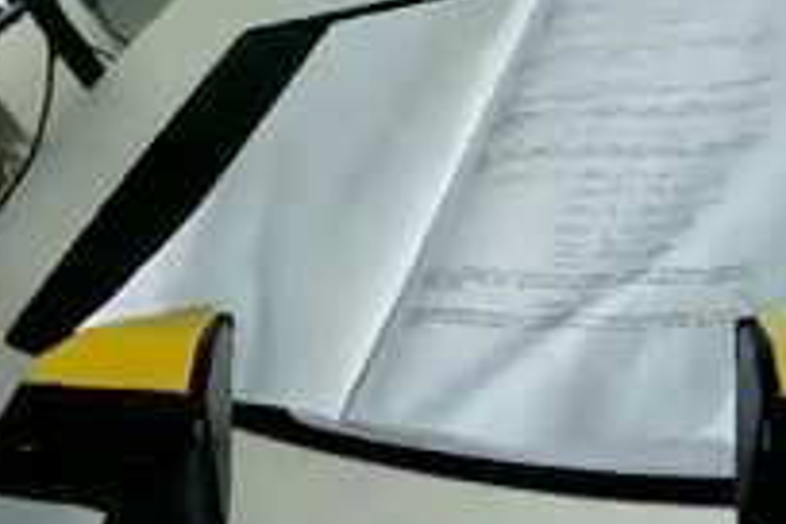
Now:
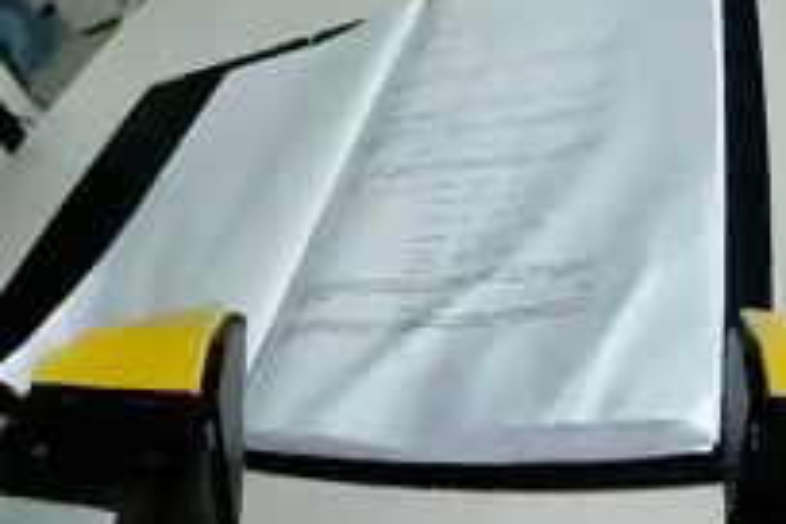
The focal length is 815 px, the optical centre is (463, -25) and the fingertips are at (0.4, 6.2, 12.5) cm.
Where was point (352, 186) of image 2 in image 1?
[481, 166]
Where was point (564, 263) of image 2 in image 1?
[716, 269]
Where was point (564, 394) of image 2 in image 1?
[722, 407]
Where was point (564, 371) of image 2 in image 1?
[722, 383]
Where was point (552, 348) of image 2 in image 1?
[707, 358]
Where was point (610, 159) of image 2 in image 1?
[766, 160]
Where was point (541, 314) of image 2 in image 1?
[695, 320]
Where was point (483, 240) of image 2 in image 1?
[630, 236]
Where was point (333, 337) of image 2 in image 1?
[463, 328]
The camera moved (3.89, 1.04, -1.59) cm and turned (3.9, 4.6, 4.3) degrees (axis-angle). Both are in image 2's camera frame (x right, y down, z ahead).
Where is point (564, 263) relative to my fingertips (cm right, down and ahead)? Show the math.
In image 1: (716, 269)
Lens distortion: too large to triangulate
Estimated depth ≈ 26.7 cm
Right of the camera ≈ 3.5 cm
Down from the camera ≈ 9.9 cm
Offset = (right, down, depth) - fingertips = (3.5, 9.9, 26.7) - (0.4, 6.2, 12.5) = (3.1, 3.7, 14.2) cm
Between the fingers? no
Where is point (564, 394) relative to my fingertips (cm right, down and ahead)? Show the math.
In image 1: (722, 407)
Lens distortion: too large to triangulate
Estimated depth ≈ 21.8 cm
Right of the camera ≈ 3.0 cm
Down from the camera ≈ 12.5 cm
Offset = (right, down, depth) - fingertips = (3.0, 12.5, 21.8) - (0.4, 6.2, 12.5) = (2.6, 6.3, 9.3) cm
Between the fingers? no
